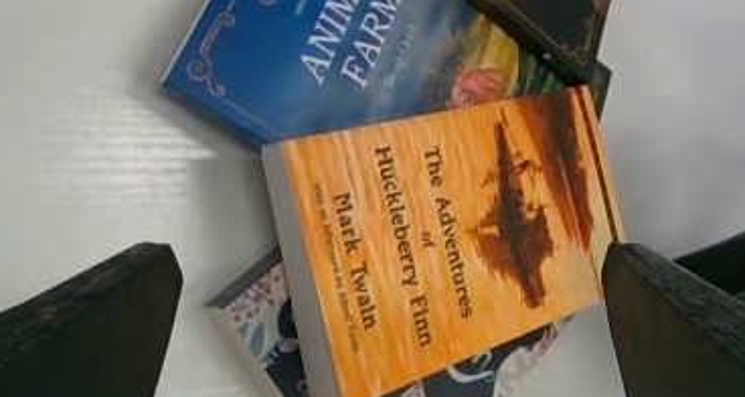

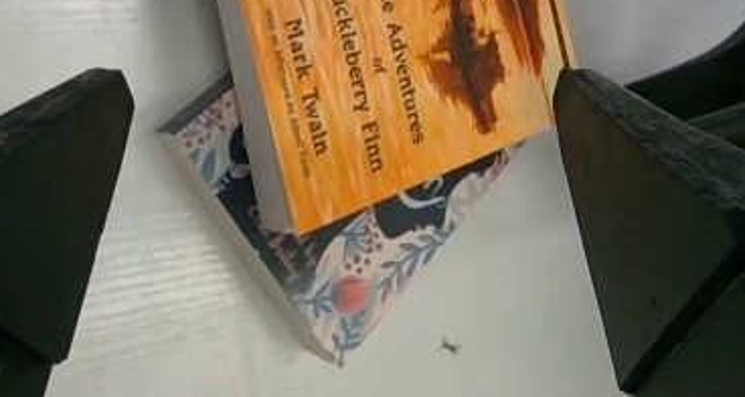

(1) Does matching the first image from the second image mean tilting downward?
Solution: No
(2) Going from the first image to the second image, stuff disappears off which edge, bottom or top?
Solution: Top
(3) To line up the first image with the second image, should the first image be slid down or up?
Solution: Up
